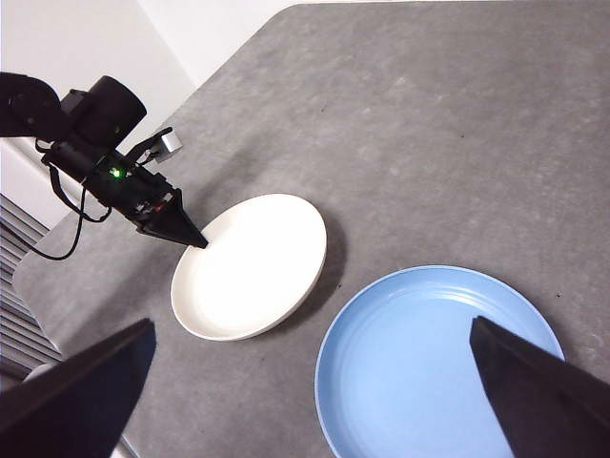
the blue plate at (438, 364) along-axis offset from the jaw tips: 19.7 centimetres
the white plate at (252, 268) along-axis offset from the jaw tips: 35.1 centimetres
L/R of the blue plate at (438, 364) w.r.t. gripper: right
lateral correction for the white plate at (252, 268): left
Wrist-cam up/down from the tool axis toward the blue plate at (438, 364): down
